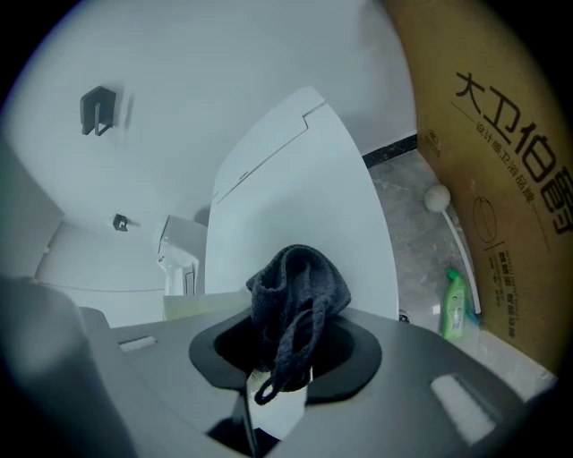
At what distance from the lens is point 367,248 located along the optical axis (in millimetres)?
100

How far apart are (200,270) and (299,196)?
76.7 cm

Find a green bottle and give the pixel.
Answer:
(454, 306)

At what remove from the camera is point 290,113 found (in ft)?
0.750

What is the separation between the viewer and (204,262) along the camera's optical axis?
708mm

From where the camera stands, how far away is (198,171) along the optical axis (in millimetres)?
569

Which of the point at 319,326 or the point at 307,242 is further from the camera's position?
the point at 307,242

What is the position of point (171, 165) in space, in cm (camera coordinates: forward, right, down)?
(49.8, -56.2, -33.3)

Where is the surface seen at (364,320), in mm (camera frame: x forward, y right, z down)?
(64, 46, 51)

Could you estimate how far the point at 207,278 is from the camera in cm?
30.0

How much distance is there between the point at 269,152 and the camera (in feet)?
0.787

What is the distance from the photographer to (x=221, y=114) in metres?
0.351

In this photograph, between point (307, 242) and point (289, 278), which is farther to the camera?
point (307, 242)

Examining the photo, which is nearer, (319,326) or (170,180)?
(319,326)

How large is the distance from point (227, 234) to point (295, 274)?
21.8 cm

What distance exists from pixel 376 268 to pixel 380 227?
0.033 meters

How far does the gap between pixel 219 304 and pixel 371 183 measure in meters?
0.210

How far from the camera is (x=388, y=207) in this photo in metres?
0.503

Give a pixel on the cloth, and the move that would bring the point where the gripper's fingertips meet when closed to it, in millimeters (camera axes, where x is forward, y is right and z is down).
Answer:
[296,291], offset (-22, 14, -15)
